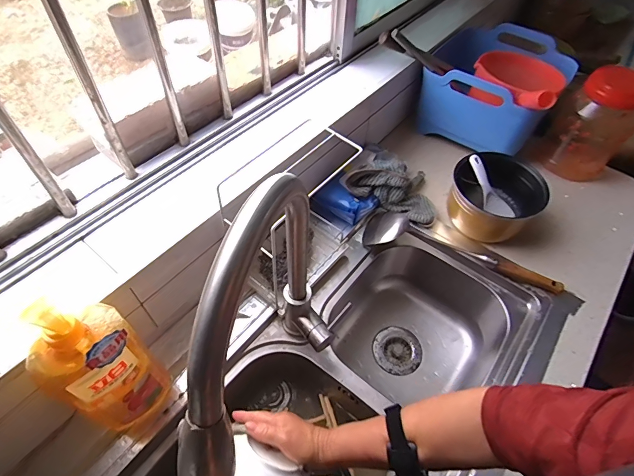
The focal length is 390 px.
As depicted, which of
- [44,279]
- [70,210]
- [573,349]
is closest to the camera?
[44,279]

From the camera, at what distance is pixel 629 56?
158.9 cm

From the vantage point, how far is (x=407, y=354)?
2.832 feet

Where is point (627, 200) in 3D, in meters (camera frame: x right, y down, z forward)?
(0.715, -0.086, 0.888)

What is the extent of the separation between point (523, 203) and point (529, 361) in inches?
12.59

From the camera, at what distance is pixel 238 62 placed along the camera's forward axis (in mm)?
817

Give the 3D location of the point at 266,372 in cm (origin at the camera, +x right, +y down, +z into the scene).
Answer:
(-9.8, 26.1, 75.0)

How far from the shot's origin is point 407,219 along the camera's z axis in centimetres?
79.4

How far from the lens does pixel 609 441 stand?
26.5 centimetres

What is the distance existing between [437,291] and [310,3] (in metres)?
1.31

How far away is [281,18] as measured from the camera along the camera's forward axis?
5.036 feet

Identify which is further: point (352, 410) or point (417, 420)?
point (352, 410)

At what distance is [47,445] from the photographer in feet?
1.83

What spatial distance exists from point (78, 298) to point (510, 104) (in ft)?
2.85

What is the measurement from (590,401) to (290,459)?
13.61 inches

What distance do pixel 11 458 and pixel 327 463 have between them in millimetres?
548

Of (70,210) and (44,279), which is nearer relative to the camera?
(44,279)

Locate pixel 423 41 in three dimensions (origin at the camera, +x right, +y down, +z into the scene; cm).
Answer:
(34.4, -63.5, 124.8)

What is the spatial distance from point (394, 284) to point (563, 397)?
56.0cm

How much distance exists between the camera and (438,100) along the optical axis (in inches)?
36.50

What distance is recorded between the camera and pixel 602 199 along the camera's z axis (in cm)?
88.5

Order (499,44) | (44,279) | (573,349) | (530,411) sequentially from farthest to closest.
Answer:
(499,44), (573,349), (44,279), (530,411)

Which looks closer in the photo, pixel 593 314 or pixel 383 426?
pixel 383 426
